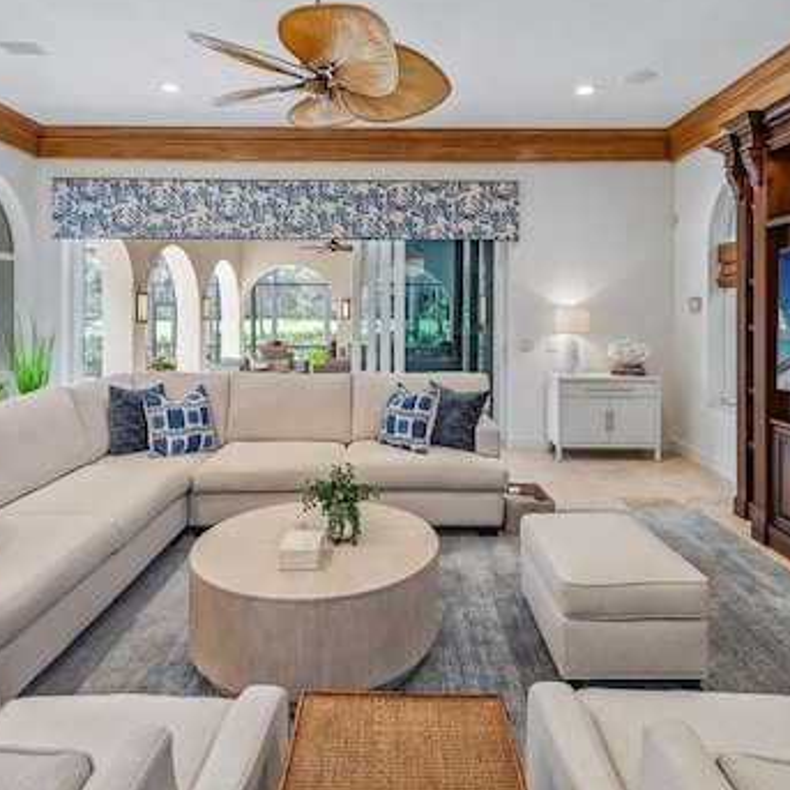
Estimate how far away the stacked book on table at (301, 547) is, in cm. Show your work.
Endpoints: (278, 549), (323, 549)
Physical span ≈ 16.7 cm
Span in the image = 323 - 278 = 45 px
Focal length ≈ 640 px
Distance = focal length × physical span / span in the image = 640 × 16.7 / 45 = 237.5 cm
